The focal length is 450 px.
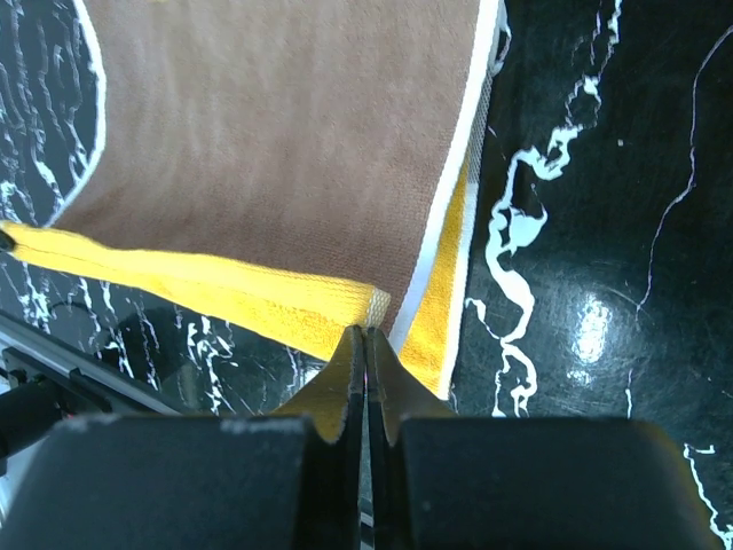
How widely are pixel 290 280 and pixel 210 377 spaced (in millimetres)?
218

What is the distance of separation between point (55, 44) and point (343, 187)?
264 millimetres

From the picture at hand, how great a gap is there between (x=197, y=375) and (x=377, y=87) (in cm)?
26.4

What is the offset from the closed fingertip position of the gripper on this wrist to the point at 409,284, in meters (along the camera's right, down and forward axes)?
(0.019, -0.017, 0.057)

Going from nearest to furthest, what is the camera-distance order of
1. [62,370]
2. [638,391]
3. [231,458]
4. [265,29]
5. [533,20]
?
[231,458] < [533,20] < [638,391] < [265,29] < [62,370]

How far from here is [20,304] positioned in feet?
1.58

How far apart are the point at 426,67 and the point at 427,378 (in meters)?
0.15

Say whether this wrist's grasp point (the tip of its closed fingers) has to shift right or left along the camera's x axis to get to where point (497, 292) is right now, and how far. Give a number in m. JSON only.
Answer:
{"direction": "right", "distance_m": 0.061}

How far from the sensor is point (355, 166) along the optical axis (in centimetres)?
21.2

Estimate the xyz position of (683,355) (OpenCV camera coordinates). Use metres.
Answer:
(0.126, 0.031, 0.179)

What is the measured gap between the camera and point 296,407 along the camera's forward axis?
0.270 ft

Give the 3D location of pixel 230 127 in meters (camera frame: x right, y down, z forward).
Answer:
(-0.076, -0.083, 0.243)

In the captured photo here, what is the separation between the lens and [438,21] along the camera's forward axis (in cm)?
18.0

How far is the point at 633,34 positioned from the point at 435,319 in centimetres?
14.0

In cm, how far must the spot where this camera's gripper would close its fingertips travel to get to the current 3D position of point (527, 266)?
9.0

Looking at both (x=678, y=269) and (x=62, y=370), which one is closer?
(x=678, y=269)

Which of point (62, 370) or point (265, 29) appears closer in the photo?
point (265, 29)

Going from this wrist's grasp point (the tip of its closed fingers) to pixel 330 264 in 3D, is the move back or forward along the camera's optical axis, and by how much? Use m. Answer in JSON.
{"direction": "forward", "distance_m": 0.074}

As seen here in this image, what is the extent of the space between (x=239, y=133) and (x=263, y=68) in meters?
0.04

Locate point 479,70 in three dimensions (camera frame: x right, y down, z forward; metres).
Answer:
(0.043, -0.084, 0.179)

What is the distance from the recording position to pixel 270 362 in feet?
1.00

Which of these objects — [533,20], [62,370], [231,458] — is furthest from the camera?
[62,370]

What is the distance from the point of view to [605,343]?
0.630 feet

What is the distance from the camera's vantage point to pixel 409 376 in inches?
3.99

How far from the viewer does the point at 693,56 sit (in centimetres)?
15.0

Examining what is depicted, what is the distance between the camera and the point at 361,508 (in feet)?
0.30

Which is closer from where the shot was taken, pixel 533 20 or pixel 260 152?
pixel 533 20
